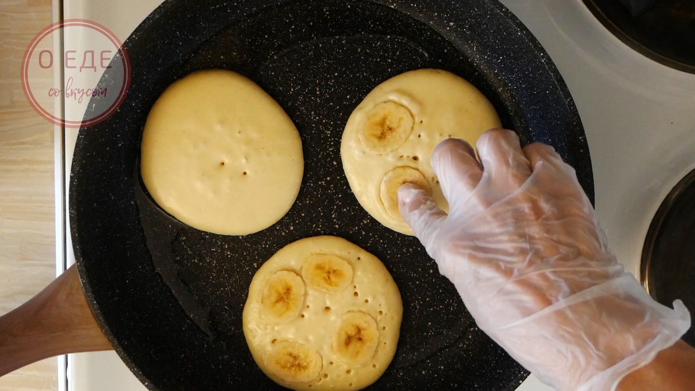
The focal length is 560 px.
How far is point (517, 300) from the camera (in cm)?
22.2
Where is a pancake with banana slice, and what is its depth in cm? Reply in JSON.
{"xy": [408, 137], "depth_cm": 31.9}
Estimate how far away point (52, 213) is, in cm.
32.6
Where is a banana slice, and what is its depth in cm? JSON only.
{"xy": [294, 362], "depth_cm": 32.4}
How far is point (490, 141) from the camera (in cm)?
24.1
